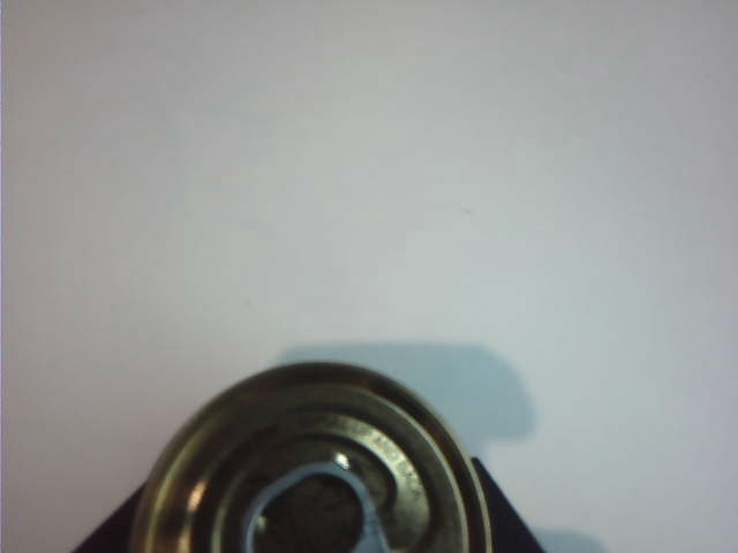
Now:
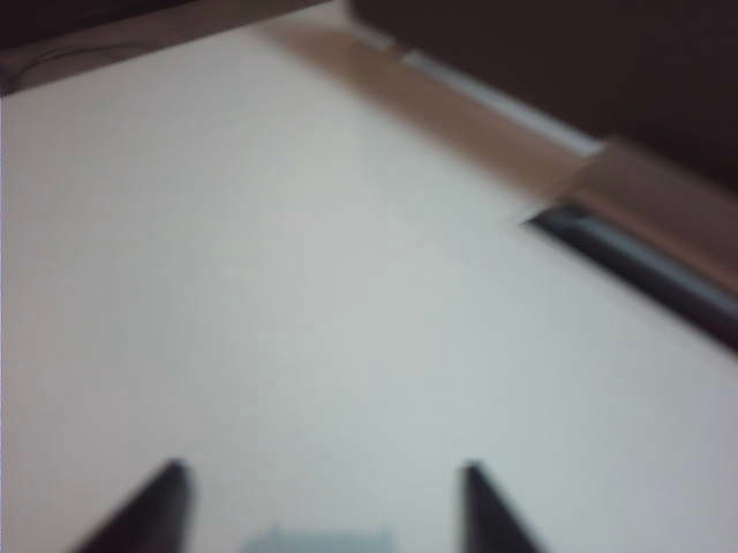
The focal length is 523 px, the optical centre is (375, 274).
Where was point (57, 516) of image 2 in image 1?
[53, 290]
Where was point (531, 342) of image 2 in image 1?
out of view
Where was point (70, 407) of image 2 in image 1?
[74, 145]
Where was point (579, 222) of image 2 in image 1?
out of view
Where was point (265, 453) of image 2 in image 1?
[361, 212]
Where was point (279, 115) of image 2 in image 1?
out of view
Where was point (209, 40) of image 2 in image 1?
out of view
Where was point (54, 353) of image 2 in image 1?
[53, 76]
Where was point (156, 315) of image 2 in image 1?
[190, 22]
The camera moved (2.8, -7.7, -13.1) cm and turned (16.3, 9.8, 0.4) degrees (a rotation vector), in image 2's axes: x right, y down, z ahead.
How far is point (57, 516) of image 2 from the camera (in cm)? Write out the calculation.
Same point in image 1: (53, 290)
Lens distortion: small
With the camera's turn undone = (53, 290) rotated by (-16.3, -9.8, -0.4) degrees = (-110, 462)
Disparity in x = -110 - 57 = -167 px
Pixels from centre = -110 - 375 = -485 px
Depth = (focal length × move right - pixels from centre × move ahead) / disparity = (523 × 2.8 - (-485) × (-13.1)) / (-167) = (1464.4 - 6353.5) / (-167) = -4889.1 / (-167) = 29.3 cm
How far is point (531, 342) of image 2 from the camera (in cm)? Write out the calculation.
Same point in image 1: out of view, so can't triangulate
Depth ≈ 39.1 cm
